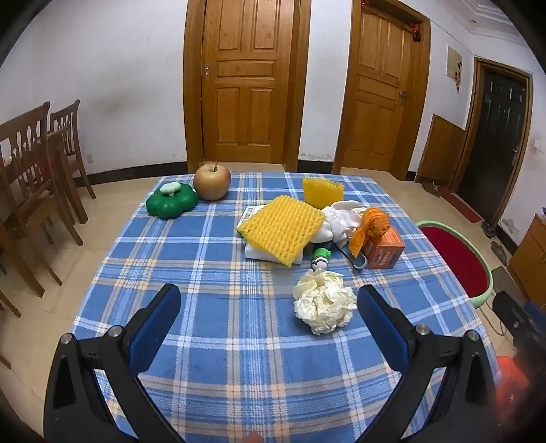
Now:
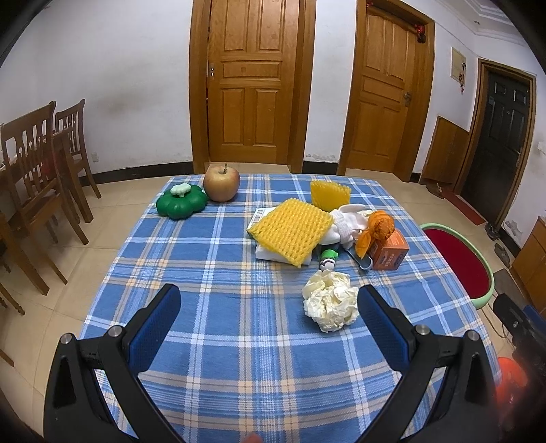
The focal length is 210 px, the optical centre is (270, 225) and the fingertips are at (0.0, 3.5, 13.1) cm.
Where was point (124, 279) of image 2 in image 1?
[112, 279]
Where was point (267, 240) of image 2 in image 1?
[256, 238]
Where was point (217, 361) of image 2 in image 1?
[205, 364]
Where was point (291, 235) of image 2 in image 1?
[281, 233]
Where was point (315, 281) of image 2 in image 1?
[307, 281]
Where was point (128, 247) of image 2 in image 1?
[117, 247]
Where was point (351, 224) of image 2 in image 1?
[345, 221]
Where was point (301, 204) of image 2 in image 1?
[291, 202]
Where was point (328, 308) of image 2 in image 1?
[319, 309]
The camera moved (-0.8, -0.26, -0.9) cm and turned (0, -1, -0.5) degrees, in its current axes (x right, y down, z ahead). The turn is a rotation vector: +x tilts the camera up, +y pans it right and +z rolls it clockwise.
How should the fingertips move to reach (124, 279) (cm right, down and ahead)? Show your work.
In image 1: (112, 279)
Lens distortion: too large to triangulate
Estimated depth: about 22.3 cm
Right of the camera: about -19.4 cm
Down from the camera: about 7.2 cm
From the fingertips = (right, down, depth) - fingertips = (-19.4, 7.2, 22.3) - (0.0, 3.5, 13.1) = (-19.4, 3.7, 9.2) cm
Is that point where the fingertips would close? no
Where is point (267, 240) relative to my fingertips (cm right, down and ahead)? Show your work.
In image 1: (256, 238)
Lens distortion: small
With the camera's turn undone = (256, 238) rotated by (0, 1, 0.5) degrees = (260, 238)
Shift in x = 260 - 267 = -7 px, too small to triangulate
Estimated depth: about 25.0 cm
Right of the camera = (x - centre x) * depth / focal length = (267 - 270) * 25.0 / 210 = -0.4 cm
Down from the camera = (y - centre y) * depth / focal length = (240 - 225) * 25.0 / 210 = 1.8 cm
From the fingertips = (right, down, depth) - fingertips = (-0.4, 1.8, 25.0) - (0.0, 3.5, 13.1) = (-0.4, -1.7, 11.9) cm
Is that point where the fingertips would close? no
